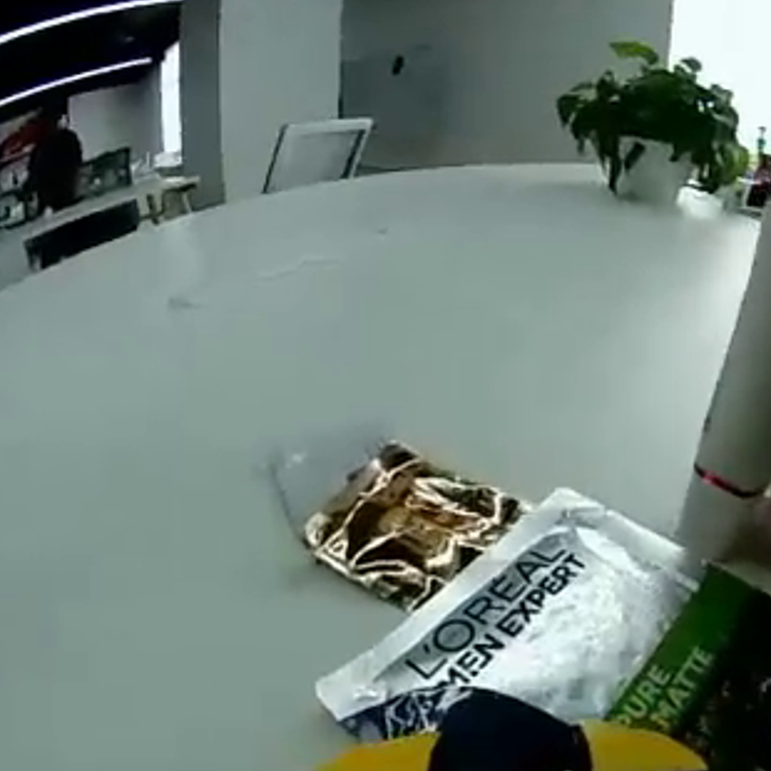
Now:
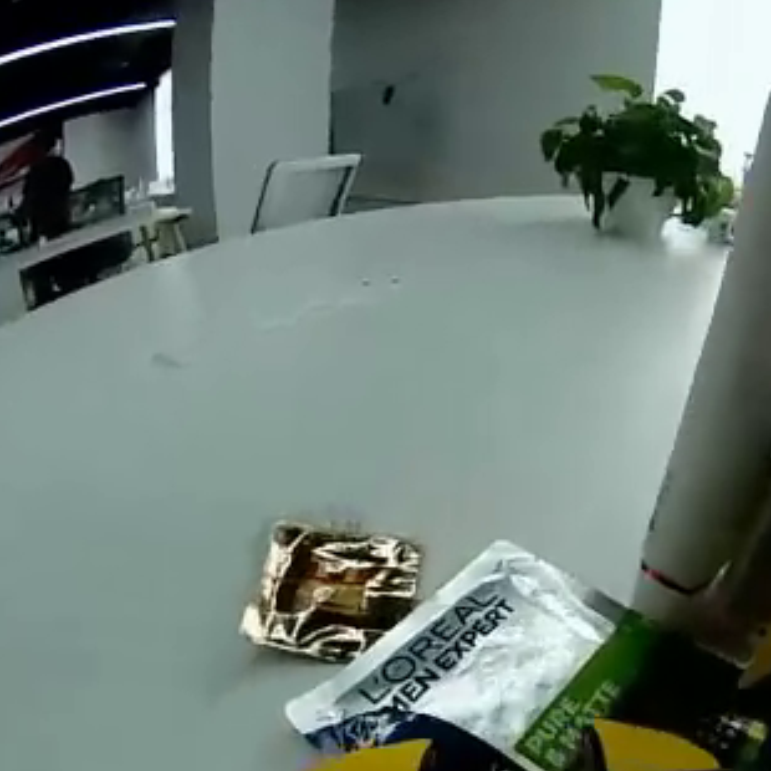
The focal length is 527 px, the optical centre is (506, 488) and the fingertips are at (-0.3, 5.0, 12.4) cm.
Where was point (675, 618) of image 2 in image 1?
[732, 538]
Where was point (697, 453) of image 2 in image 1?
[753, 354]
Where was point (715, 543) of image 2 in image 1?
out of view
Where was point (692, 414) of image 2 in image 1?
[747, 316]
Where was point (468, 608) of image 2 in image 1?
[532, 563]
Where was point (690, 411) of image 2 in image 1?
[744, 315]
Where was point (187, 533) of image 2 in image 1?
[207, 468]
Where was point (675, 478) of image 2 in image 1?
[729, 383]
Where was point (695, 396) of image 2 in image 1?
[749, 301]
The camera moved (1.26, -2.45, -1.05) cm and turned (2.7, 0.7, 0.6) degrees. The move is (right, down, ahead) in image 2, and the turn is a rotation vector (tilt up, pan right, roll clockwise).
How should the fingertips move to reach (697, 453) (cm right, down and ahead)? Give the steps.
Match in image 1: (753, 354)
Lens distortion: too large to triangulate
Estimated depth ≈ 14.2 cm
Right of the camera ≈ 5.4 cm
Down from the camera ≈ -1.0 cm
Offset = (right, down, depth) − fingertips = (5.4, -1.0, 14.2) − (-0.3, 5.0, 12.4) = (5.7, -6.0, 1.8) cm
Between the fingers? no
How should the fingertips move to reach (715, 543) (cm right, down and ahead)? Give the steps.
Match in image 1: out of view, so can't triangulate
Estimated depth ≈ 15.7 cm
Right of the camera ≈ 6.6 cm
Down from the camera ≈ 1.7 cm
Offset = (right, down, depth) − fingertips = (6.6, 1.7, 15.7) − (-0.3, 5.0, 12.4) = (6.9, -3.3, 3.3) cm
Between the fingers? no
